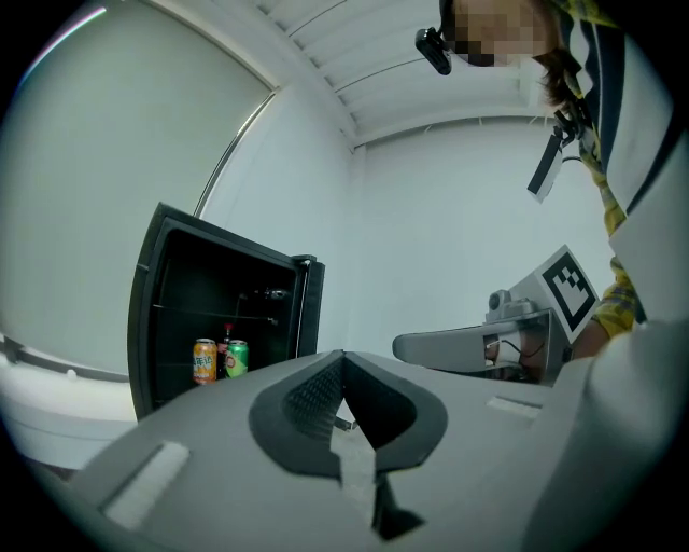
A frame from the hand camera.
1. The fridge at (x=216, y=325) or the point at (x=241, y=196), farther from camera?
The point at (x=241, y=196).
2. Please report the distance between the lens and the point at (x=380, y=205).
4.5ft.
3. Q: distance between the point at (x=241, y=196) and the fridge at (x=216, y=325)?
1.9ft.
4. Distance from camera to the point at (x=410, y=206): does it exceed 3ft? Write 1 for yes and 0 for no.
1
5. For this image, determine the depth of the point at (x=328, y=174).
4.0ft.
